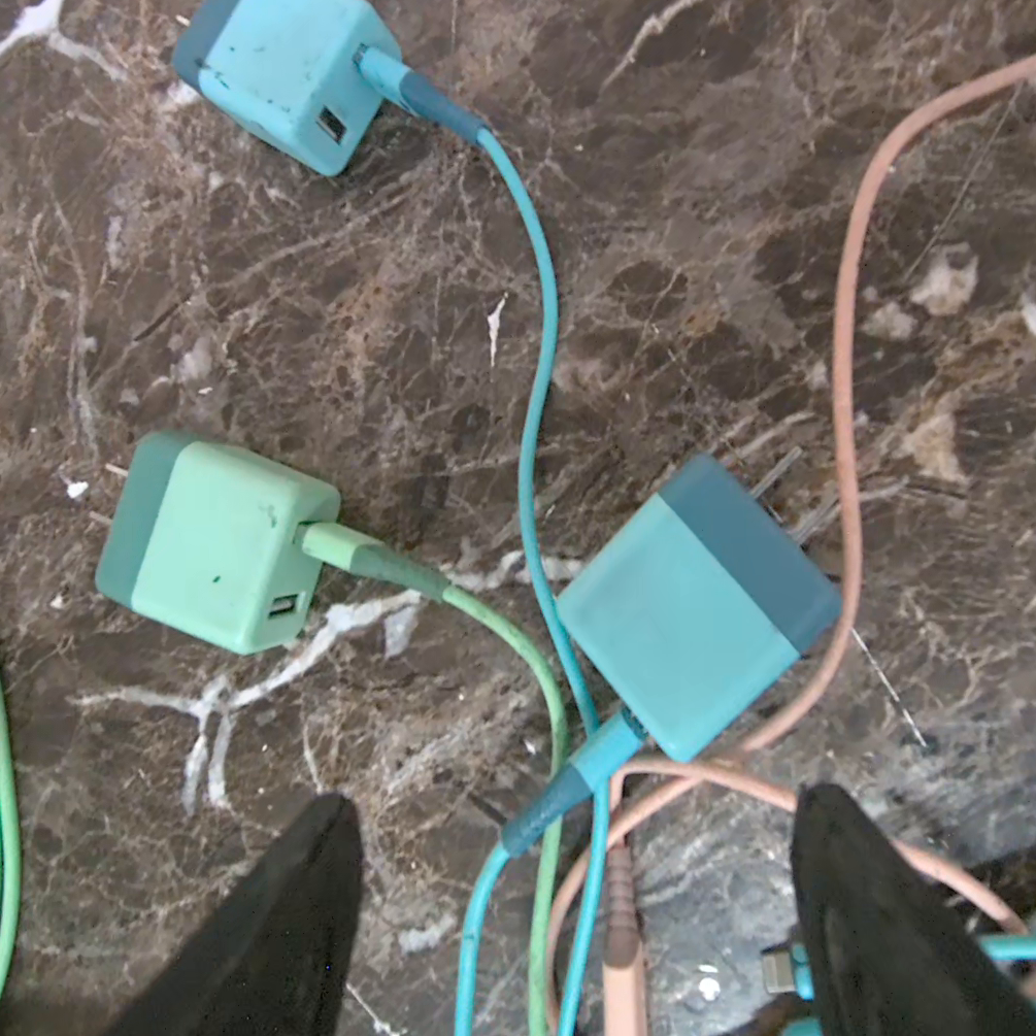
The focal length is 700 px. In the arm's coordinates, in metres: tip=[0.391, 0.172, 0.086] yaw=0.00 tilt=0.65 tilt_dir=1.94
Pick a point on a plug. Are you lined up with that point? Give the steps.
Plug: at (206, 562)
Where the gripper would land if lowered vertically: (633, 729)
Error right in the image ≈ -0.102 m
Error up in the image ≈ 0.030 m
Image right, in the arm's axes = (cos(yaw), sin(yaw)) = (cos(0.00), sin(0.00)) = (1.000, 0.000)
Image up, in the arm's axes = (-sin(yaw), cos(yaw)) = (0.000, 1.000)
Move = error right × image right + error up × image up = -0.102 × (1.000, 0.000) + 0.030 × (0.000, 1.000) = (-0.102, 0.030) m
Goal = tip + move = (0.391, 0.172) + (-0.102, 0.030) = (0.289, 0.202) m
Length of the move = √((-0.102)² + 0.030²) = 0.106 m
Lined up (within 0.02 m)? 0.106 ≥ 0.02, so no
